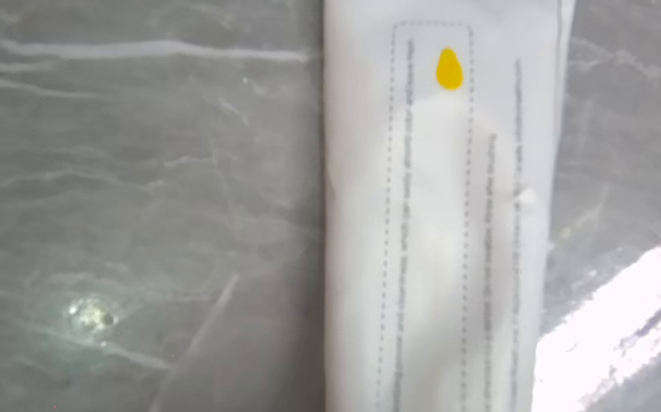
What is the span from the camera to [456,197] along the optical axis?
88 mm

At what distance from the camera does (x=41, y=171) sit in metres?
0.102

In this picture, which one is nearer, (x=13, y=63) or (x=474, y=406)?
(x=474, y=406)

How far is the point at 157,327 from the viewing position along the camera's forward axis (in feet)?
0.329

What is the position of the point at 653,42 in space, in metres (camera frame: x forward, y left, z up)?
(0.102, -0.068, 0.032)

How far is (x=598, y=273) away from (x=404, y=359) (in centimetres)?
4.7

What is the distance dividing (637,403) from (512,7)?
0.079 metres

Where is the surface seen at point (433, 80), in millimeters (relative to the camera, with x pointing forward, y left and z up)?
(91, -19, 21)

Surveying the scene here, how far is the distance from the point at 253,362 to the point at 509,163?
0.061 meters

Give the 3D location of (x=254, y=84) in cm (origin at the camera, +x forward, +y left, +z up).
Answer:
(10.3, 1.5, 2.2)

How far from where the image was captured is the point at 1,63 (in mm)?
104

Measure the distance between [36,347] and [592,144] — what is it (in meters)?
0.117

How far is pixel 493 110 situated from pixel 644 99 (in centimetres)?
3.8

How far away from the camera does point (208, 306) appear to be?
10.0cm

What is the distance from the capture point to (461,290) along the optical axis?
86 mm

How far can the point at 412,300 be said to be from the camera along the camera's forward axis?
0.281 ft

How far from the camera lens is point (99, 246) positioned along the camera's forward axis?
0.332ft

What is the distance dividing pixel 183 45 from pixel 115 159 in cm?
2.5

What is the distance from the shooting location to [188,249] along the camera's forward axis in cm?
10.1
